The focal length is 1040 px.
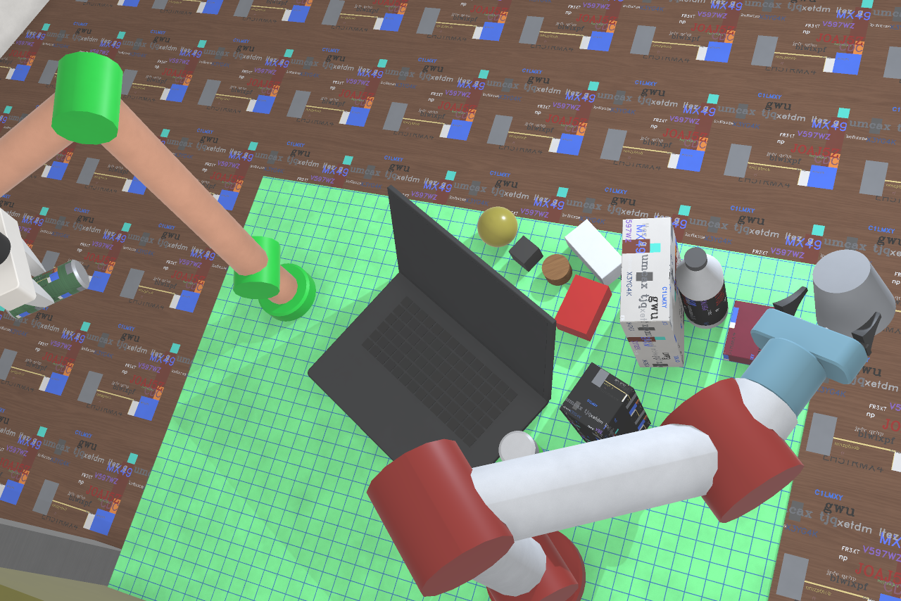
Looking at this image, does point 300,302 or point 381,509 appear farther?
point 300,302

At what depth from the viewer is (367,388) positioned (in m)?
1.693

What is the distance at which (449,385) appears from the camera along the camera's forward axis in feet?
5.419

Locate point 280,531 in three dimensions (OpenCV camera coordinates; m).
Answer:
(-0.273, 0.371, 1.663)

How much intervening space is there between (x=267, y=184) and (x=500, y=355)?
58.4 centimetres

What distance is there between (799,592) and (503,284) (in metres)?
1.108

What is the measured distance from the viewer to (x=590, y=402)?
1384 mm

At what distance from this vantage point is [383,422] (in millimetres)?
1663

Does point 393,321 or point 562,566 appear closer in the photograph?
point 562,566

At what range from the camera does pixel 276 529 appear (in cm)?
166.6

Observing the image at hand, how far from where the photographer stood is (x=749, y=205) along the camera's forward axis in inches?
96.40

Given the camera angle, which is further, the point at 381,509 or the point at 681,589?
the point at 681,589

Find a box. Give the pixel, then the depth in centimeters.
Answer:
(652, 293), 139.6 centimeters

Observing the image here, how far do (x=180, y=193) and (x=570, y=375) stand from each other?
64.5 centimetres

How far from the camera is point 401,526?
103.1cm

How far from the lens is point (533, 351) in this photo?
4.999 ft

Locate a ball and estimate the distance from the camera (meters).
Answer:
(497, 226), 1.669 meters

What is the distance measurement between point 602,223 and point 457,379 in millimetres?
1013

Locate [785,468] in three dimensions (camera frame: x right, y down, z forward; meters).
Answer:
(0.351, 0.176, 1.085)
